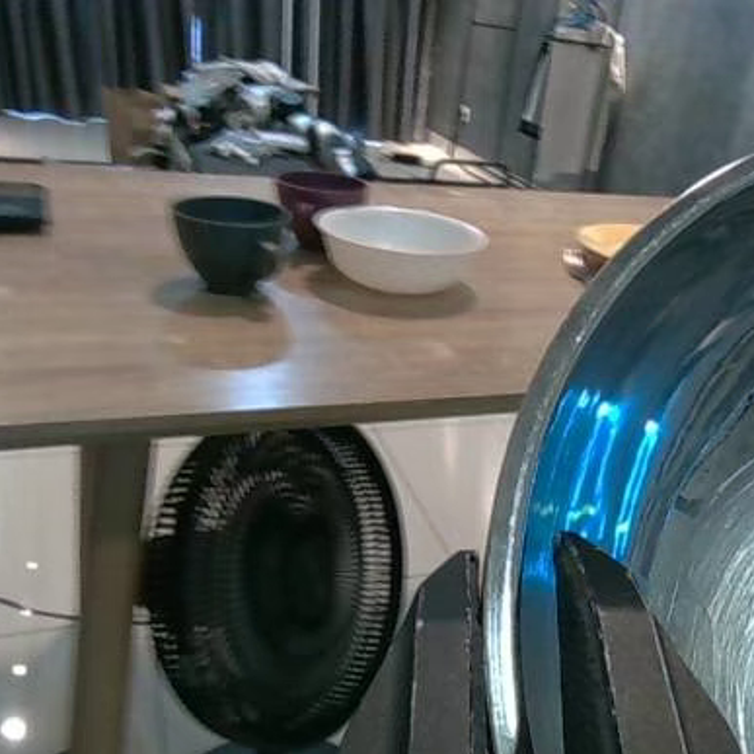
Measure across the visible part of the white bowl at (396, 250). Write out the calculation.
Real size ≈ 12.6 cm
Opposite edges: (323, 242), (472, 259)
Size in pixels = √((472 - 323)² + (259 - 242)²) = 150 px
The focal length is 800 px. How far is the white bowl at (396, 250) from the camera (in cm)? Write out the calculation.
Depth = focal length · real size / size in pixels = 800 · 12.6 / 150 = 67.2 cm
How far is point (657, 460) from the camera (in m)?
0.119
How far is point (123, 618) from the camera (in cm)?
61.9
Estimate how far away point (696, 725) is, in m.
0.072
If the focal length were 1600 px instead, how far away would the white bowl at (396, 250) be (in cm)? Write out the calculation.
Depth = focal length · real size / size in pixels = 1600 · 12.6 / 150 = 134.4 cm
